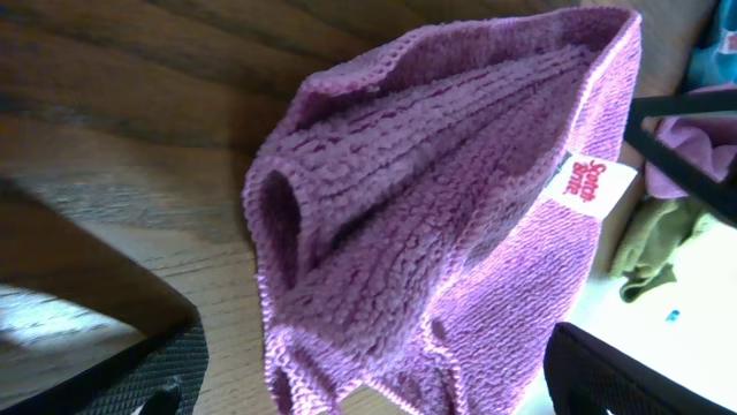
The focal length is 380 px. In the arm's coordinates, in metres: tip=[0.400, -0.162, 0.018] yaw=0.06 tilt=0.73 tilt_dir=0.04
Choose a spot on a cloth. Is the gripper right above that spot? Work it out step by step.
Cloth: pixel (703, 137)
Spot straight below the gripper: (298, 280)
Offset right in the image ≈ 0.365 m
Offset up in the image ≈ -0.013 m (measured parallel to the ground, though from here the point appears above the landing spot)
Image right, in the arm's axes = (cos(yaw), sin(yaw)) = (cos(0.06), sin(0.06)) = (0.998, 0.060)
Image up, in the arm's axes = (-sin(yaw), cos(yaw)) = (-0.060, 0.998)
Move = offset right · image right + offset up · image up = 0.365 · (0.998, 0.060) + (-0.013) · (-0.060, 0.998) = (0.365, 0.009) m
Goal = tip + move = (0.400, -0.162) + (0.365, 0.009) = (0.765, -0.153) m
Length of the move = √(0.365² + 0.009²) = 0.365 m
Lined up (within 0.02 m)? 0.365 ≥ 0.02, so no
